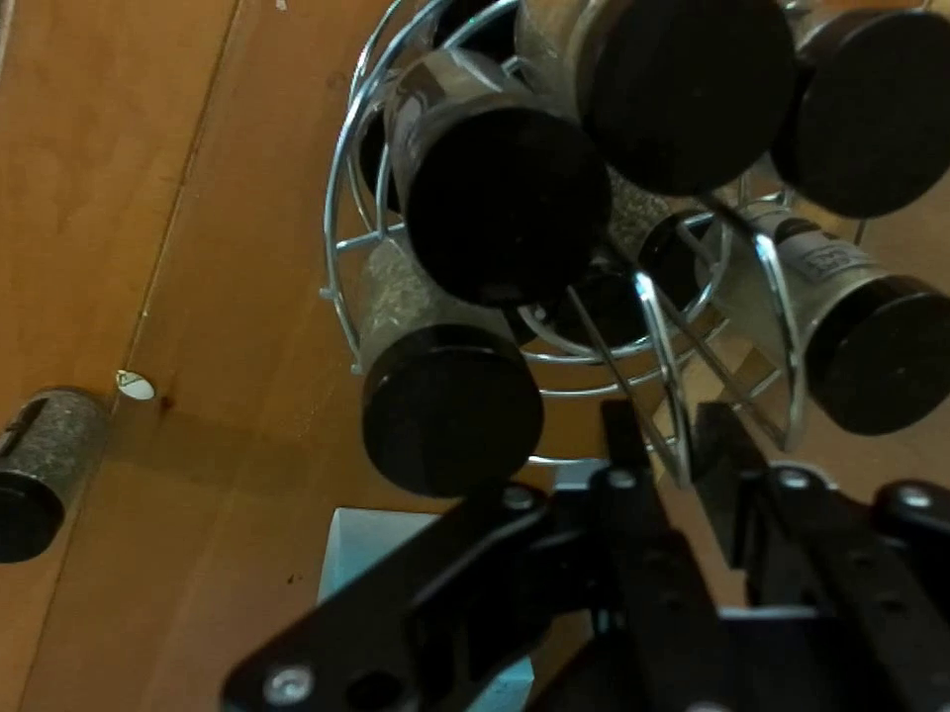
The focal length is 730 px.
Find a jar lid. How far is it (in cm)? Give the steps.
Location: (454, 408)
Opposite edges: (362, 410), (542, 410)
Apparent size = 542 - 362 = 180 px
Physical size ≈ 4.2 cm
Depth = focal length × physical size / apparent size = 730 × 4.2 / 180 = 17.0 cm
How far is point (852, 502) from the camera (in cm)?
12.7
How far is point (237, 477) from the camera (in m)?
0.42
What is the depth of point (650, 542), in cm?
10.1
